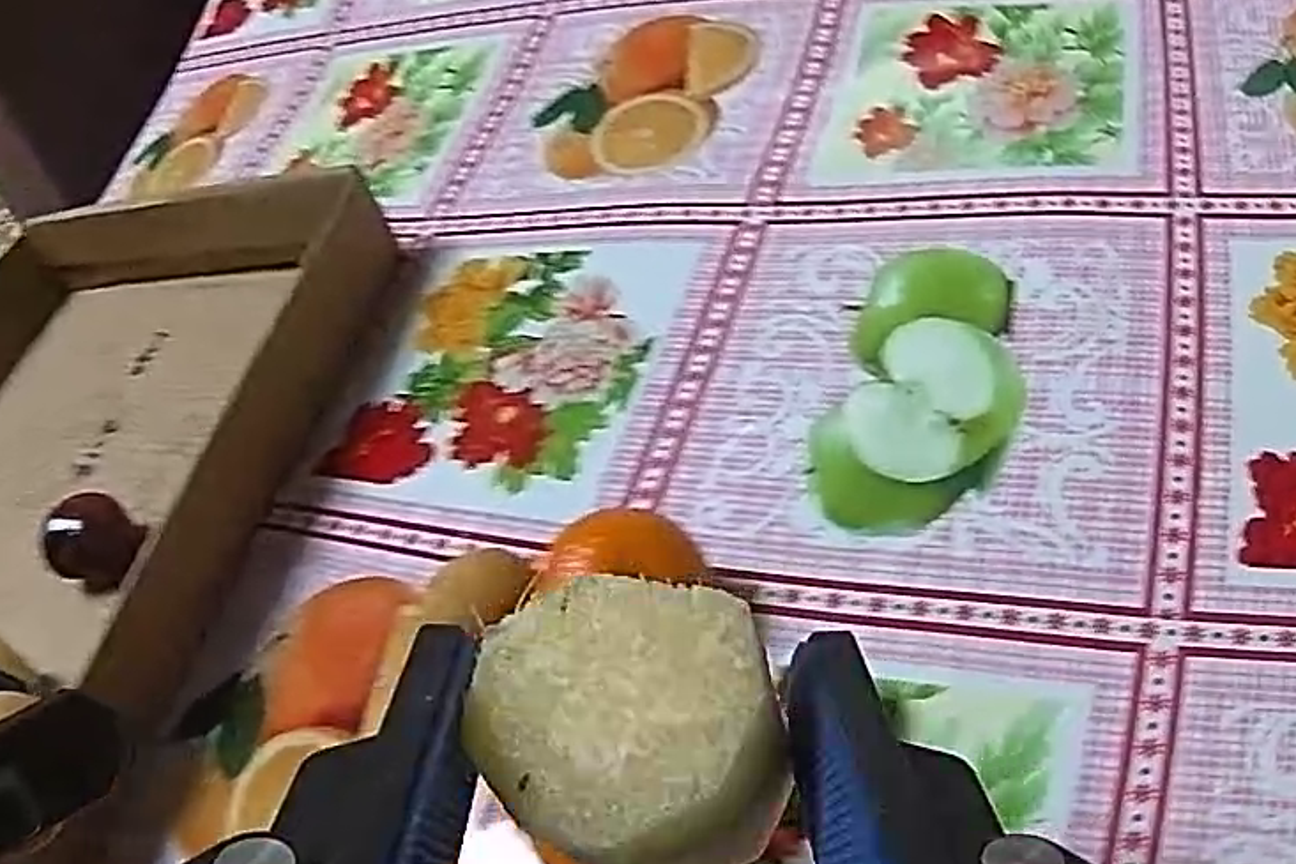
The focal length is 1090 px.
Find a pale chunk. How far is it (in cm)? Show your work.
Location: (628, 764)
Edges: (487, 778), (773, 681)
Size in the image = sqrt((773 - 487)^2 + (778 - 681)^2) = 302 px
Real size ≈ 3.1 cm
Depth = focal length * real size / size in the image = 1090 * 3.1 / 302 = 11.2 cm
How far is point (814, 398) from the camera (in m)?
0.265
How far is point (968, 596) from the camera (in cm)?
21.2
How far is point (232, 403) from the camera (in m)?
0.287
